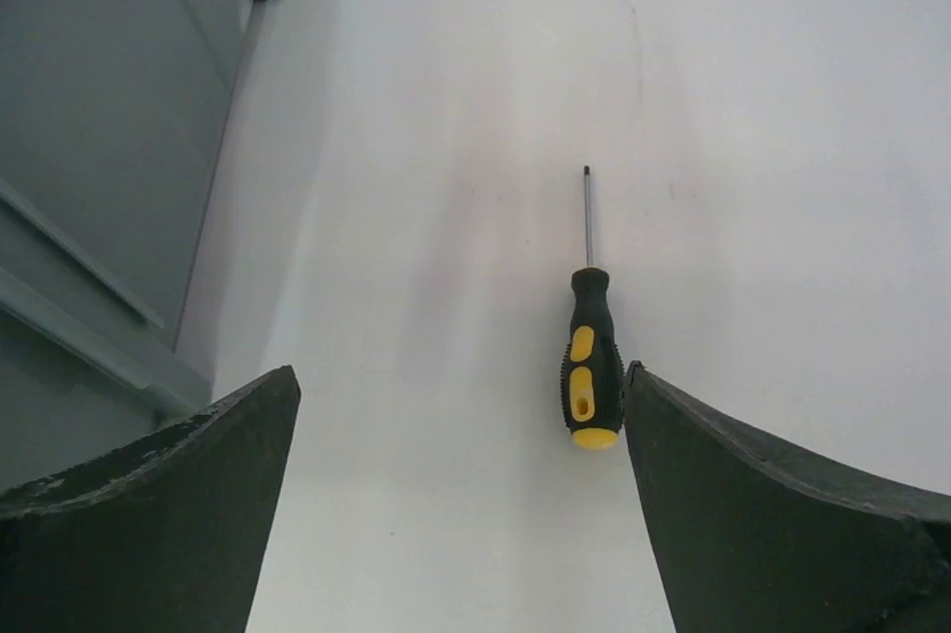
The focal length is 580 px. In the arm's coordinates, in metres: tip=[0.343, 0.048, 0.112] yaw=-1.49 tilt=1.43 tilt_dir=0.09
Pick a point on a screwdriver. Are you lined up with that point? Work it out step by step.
Screwdriver: at (592, 362)
Going straight down, the gripper lands at: (482, 485)
Gap right in the image ≈ 0.048 m
Gap up in the image ≈ 0.042 m
Image right, in the arm's axes = (cos(yaw), sin(yaw)) = (cos(-1.49), sin(-1.49)) = (0.081, -0.997)
Image up, in the arm's axes = (-sin(yaw), cos(yaw)) = (0.997, 0.081)
Move = gap right × image right + gap up × image up = 0.048 × (0.081, -0.997) + 0.042 × (0.997, 0.081) = (0.046, -0.044) m
New position = tip + move = (0.343, 0.048) + (0.046, -0.044) = (0.389, 0.004) m
Length of the move = √(0.046² + (-0.044)²) = 0.064 m
Lined up (within 0.02 m)? 0.064 ≥ 0.02, so no
